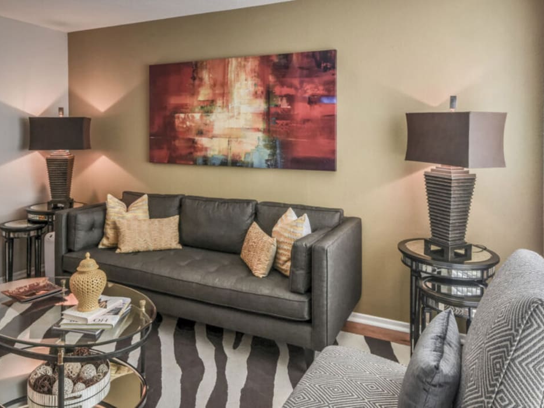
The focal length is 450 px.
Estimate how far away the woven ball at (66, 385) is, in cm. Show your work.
Endpoints: (52, 386), (73, 386)
True span ≈ 9.3 cm
Apparent span = 73 - 52 = 21 px
Distance = focal length × true span / apparent span = 450 × 9.3 / 21 = 199.3 cm
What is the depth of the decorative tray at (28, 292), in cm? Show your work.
Endpoints: (2, 293), (62, 287)
True span ≈ 34.3 cm
Apparent span = √((62 - 2)² + (293 - 287)²) = 60 px
Distance = focal length × true span / apparent span = 450 × 34.3 / 60 = 257.2 cm
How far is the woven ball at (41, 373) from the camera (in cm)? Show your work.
Endpoints: (28, 378), (52, 369)
True span ≈ 12.0 cm
Apparent span = √((52 - 28)² + (378 - 369)²) = 26 px
Distance = focal length × true span / apparent span = 450 × 12.0 / 26 = 207.7 cm
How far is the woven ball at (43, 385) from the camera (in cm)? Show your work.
Endpoints: (31, 384), (54, 384)
True span ≈ 10.2 cm
Apparent span = 54 - 31 = 23 px
Distance = focal length × true span / apparent span = 450 × 10.2 / 23 = 199.6 cm
